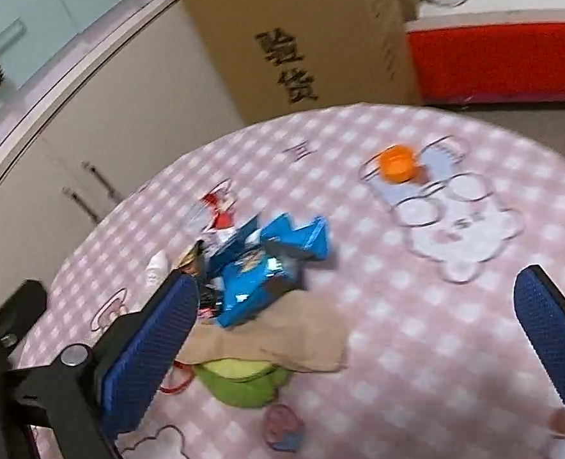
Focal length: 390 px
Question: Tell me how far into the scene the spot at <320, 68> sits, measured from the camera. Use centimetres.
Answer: The spot at <320, 68> sits about 89.3 centimetres away.

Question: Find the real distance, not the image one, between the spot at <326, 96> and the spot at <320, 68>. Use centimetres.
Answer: Close to 8.7 centimetres.

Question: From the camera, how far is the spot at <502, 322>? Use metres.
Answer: Around 0.196 metres.

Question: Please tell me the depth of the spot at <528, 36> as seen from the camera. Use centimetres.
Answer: Roughly 89.0 centimetres.

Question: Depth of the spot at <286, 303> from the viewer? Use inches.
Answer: 9.6 inches.

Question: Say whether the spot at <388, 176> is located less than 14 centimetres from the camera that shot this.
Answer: No

